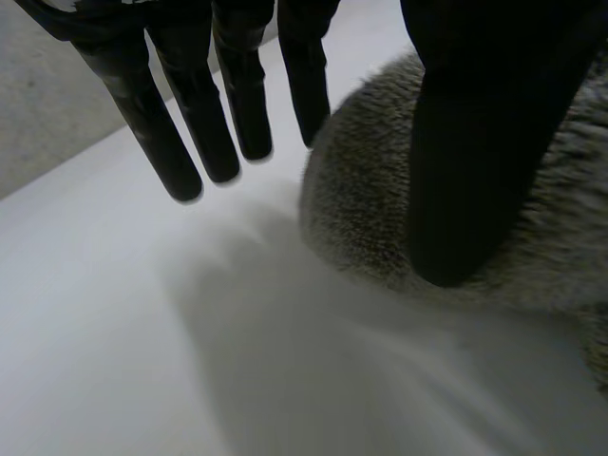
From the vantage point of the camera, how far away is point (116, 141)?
0.495 m

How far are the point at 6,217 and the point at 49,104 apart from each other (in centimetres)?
16.5

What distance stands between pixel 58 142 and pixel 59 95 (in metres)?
0.064

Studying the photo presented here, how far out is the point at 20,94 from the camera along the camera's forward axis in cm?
47.6

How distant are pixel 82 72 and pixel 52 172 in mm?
142

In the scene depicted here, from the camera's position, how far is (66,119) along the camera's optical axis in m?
0.512

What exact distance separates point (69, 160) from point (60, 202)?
149 mm

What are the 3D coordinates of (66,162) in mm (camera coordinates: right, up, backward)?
(-327, 94, -509)

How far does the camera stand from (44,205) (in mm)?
414

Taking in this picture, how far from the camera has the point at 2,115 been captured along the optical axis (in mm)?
473

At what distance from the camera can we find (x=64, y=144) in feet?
1.704

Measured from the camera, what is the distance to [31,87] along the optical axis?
48.0 cm

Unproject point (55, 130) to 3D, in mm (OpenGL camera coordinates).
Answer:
(-343, 139, -509)

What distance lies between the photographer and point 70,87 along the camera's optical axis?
0.502 metres

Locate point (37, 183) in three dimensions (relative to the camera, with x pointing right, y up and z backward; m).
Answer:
(-0.352, 0.062, -0.487)

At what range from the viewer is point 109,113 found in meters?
0.537
